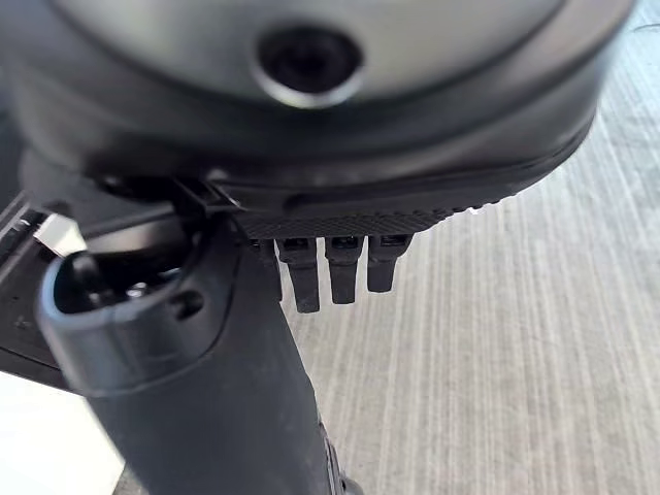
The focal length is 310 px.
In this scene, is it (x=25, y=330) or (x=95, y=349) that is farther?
(x=25, y=330)

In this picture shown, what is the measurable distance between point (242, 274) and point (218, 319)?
0.43 inches

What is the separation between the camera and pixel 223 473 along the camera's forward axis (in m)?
0.07

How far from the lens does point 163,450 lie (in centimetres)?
6.1

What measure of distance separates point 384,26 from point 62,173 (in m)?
0.06

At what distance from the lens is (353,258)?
5.57 inches

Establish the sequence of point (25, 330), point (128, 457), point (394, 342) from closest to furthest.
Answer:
point (128, 457), point (25, 330), point (394, 342)

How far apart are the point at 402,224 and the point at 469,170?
29 millimetres

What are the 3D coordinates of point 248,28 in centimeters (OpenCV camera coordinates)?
(-1.1, -3.1, 4.1)

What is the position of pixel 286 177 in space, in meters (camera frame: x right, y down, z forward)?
(-0.008, -0.016, 0.060)

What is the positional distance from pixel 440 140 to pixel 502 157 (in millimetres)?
14

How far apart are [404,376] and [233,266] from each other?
523 mm

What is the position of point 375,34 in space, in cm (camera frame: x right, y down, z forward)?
(0.7, -3.2, 4.4)

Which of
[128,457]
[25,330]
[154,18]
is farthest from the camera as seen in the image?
[25,330]

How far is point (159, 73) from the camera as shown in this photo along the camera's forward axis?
0.04m

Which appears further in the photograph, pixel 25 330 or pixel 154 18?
pixel 25 330

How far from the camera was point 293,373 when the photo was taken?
7.8 cm

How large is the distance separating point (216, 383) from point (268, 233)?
0.04m

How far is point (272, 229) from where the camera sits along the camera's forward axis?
0.272 ft

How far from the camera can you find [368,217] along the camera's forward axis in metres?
0.09

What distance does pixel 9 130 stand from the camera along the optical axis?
332 millimetres

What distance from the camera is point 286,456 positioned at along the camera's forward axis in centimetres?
8.0

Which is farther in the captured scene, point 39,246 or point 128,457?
point 39,246
